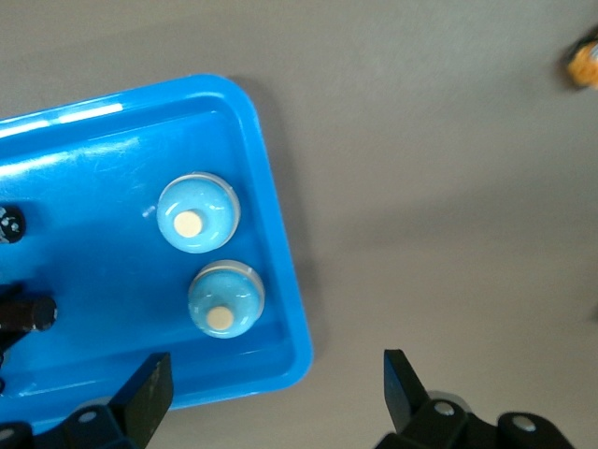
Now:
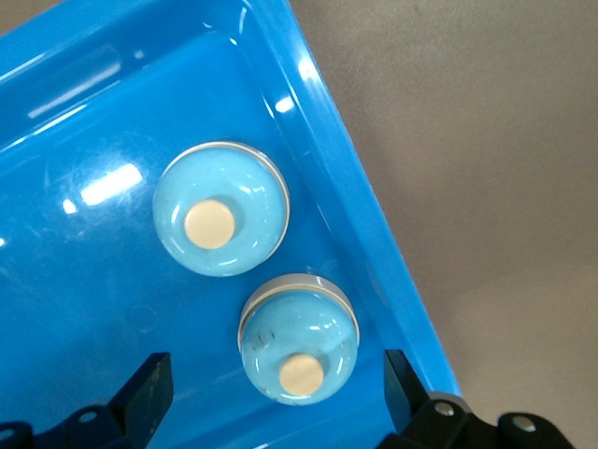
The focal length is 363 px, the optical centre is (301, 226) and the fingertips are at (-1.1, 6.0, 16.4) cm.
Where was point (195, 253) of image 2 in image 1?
[176, 237]
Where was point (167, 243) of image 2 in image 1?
[161, 227]
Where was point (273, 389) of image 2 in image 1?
[202, 323]
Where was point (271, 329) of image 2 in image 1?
[209, 289]
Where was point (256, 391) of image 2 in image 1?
[193, 322]
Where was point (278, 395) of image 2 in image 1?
[204, 327]
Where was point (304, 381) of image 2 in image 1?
[220, 322]
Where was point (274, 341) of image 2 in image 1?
[209, 296]
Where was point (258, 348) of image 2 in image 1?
[199, 298]
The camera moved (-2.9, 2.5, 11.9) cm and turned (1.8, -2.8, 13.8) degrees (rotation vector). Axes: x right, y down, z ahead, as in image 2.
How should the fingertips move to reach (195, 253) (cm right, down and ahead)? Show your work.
Match in image 1: (176, 237)
Lens distortion: small
Without the rotation = (176, 237) rotated by (-1.8, 2.8, -13.8) degrees = (203, 275)
Disparity in y = 275 - 253 = 22 px
Pixels from centre = 275 - 226 = 49 px
Depth = (focal length × move down - pixels from centre × move ahead) / disparity = (363 × 2.5 - 49 × 11.9) / 22 = (907.5 - 583.1) / 22 = 324.4 / 22 = 14.7 cm
Right of the camera = (x - centre x) × depth / focal length = (195 - 301) × 14.7 / 363 = -4.3 cm
Down from the camera = (y - centre y) × depth / focal length = (253 - 226) × 14.7 / 363 = 1.1 cm
From the fingertips = (right, down, depth) - fingertips = (-4.3, 1.1, 14.7) - (-1.1, 6.0, 16.4) = (-3.2, -4.9, -1.7) cm
Would the fingertips close on that exact spot? no
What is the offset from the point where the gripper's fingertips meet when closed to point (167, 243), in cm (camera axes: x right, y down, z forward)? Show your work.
Match in image 1: (161, 227)
Lens distortion: small
Without the rotation = (161, 227) rotated by (-1.8, 2.8, -13.8) degrees = (186, 269)
Disparity in y = 269 - 243 = 26 px
Pixels from centre = 269 - 226 = 43 px
Depth = (focal length × move down - pixels from centre × move ahead) / disparity = (363 × 2.5 - 43 × 11.9) / 26 = (907.5 - 511.7) / 26 = 395.8 / 26 = 15.2 cm
Right of the camera = (x - centre x) × depth / focal length = (167 - 301) × 15.2 / 363 = -5.6 cm
Down from the camera = (y - centre y) × depth / focal length = (243 - 226) × 15.2 / 363 = 0.7 cm
From the fingertips = (right, down, depth) - fingertips = (-5.6, 0.7, 15.2) - (-1.1, 6.0, 16.4) = (-4.5, -5.3, -1.2) cm
Would the fingertips close on that exact spot? no
